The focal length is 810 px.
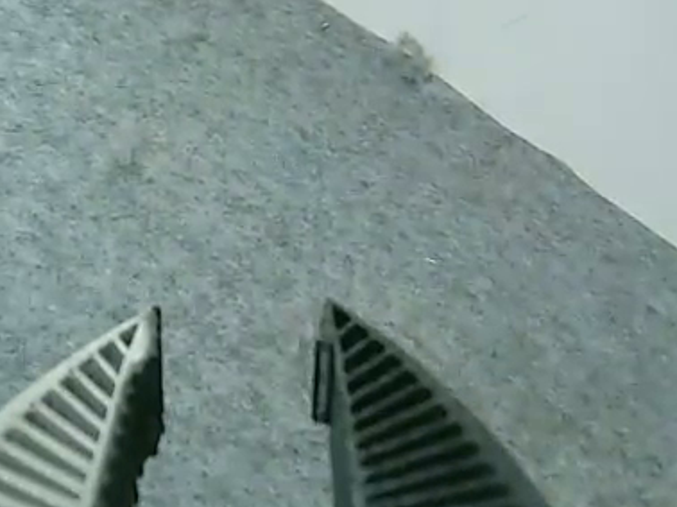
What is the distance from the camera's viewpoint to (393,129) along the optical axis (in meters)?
0.41

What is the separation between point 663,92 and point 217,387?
0.28 meters

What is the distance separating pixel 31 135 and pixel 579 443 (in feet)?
0.78

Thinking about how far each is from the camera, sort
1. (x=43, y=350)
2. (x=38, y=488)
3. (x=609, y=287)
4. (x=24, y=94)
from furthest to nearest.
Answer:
(x=609, y=287), (x=24, y=94), (x=43, y=350), (x=38, y=488)

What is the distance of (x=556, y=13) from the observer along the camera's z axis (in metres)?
0.43

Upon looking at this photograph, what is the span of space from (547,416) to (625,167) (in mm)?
183

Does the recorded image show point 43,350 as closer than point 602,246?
Yes

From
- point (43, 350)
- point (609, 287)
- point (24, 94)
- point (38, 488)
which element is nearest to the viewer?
point (38, 488)

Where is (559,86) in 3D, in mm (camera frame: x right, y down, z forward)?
(117, -89, 443)

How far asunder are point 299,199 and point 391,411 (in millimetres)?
239

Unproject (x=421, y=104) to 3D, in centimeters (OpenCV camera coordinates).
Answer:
(4.5, -8.1, 44.5)

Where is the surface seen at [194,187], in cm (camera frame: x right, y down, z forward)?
(-5.8, -2.7, 32.1)

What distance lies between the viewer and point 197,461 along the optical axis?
238mm

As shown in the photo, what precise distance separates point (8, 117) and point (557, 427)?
24.0 centimetres

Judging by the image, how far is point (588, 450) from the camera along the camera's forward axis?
0.31 metres

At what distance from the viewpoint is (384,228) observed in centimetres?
35.5

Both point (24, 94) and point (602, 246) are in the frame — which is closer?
point (24, 94)

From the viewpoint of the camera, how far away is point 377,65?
456mm

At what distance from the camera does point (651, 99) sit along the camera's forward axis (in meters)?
0.42

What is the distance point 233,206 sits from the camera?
0.32 m

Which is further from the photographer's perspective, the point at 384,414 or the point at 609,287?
the point at 609,287

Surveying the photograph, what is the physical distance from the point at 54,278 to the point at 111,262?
0.02 metres

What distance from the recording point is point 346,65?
0.44 metres
